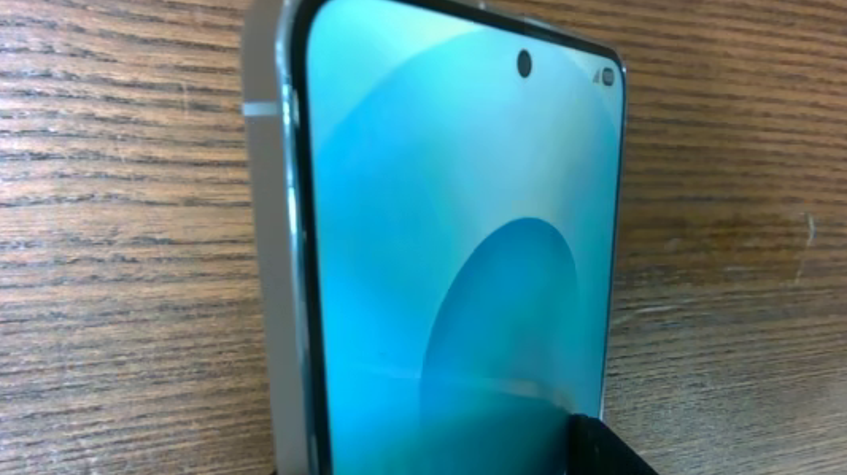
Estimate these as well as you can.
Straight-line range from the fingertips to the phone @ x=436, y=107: 2.4 in.
